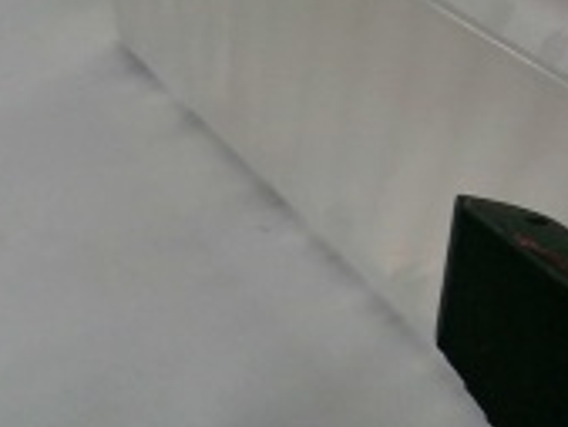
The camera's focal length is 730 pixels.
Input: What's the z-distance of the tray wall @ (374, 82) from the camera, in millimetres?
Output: 170 millimetres
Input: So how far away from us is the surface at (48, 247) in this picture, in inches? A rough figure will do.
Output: 8 inches
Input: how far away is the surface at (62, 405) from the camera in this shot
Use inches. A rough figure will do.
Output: 7 inches
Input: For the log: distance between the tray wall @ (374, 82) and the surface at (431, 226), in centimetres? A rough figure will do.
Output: 4 centimetres
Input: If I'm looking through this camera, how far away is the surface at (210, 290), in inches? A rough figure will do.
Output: 8 inches
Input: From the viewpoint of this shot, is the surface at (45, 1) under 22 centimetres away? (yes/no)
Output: no
